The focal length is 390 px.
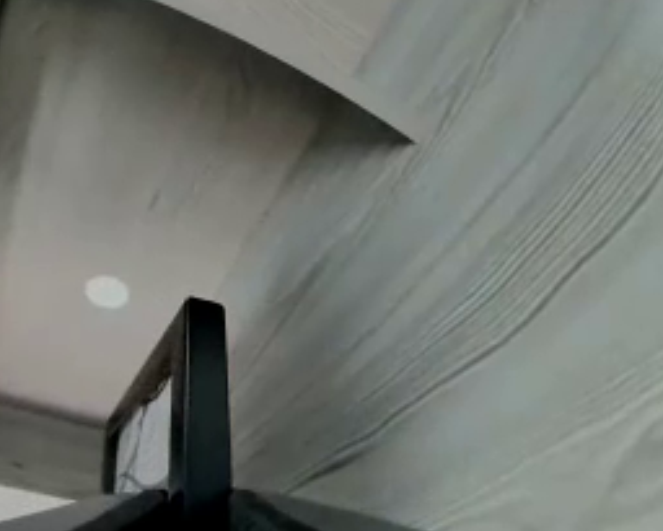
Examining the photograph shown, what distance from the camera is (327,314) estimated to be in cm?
24.9

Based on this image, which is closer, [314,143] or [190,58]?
[190,58]

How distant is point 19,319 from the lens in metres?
0.361

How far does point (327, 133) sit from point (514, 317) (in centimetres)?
22.5

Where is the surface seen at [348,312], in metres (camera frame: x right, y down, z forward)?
(0.010, 0.027, 0.235)

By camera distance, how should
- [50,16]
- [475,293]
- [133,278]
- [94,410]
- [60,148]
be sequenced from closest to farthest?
[475,293] < [50,16] < [60,148] < [133,278] < [94,410]

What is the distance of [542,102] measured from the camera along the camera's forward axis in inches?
6.93

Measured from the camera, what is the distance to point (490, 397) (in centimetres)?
15.0

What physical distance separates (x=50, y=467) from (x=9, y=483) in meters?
0.067

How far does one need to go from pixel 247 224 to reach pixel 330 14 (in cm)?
19.9

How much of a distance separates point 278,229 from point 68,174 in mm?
196

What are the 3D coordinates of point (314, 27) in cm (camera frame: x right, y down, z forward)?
(-0.4, -18.4, 29.0)

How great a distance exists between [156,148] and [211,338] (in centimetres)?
24.8

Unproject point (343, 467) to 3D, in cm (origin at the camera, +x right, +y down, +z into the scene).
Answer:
(1.0, 10.2, 19.1)

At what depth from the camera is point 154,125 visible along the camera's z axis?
29.5 cm

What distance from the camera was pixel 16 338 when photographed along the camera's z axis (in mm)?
375

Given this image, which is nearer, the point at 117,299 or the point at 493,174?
the point at 493,174

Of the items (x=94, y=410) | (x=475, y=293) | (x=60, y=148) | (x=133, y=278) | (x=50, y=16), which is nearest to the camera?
(x=475, y=293)

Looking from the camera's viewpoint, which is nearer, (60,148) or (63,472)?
(60,148)

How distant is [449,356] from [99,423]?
1.937 ft

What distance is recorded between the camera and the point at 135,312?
0.408m

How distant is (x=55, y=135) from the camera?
0.267m

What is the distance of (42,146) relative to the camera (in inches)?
10.50
